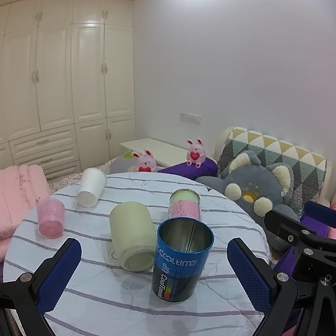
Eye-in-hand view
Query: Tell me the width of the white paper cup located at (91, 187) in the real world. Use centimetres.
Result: 6.1 cm.
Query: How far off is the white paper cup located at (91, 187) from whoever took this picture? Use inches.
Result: 16.0 in.
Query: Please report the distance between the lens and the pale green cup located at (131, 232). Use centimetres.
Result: 25.8 cm.
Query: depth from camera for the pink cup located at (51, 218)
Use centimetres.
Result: 30.1 cm.
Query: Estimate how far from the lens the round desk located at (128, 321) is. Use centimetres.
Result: 18.2 cm.
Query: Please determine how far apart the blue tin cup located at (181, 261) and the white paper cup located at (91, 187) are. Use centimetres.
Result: 30.3 cm.
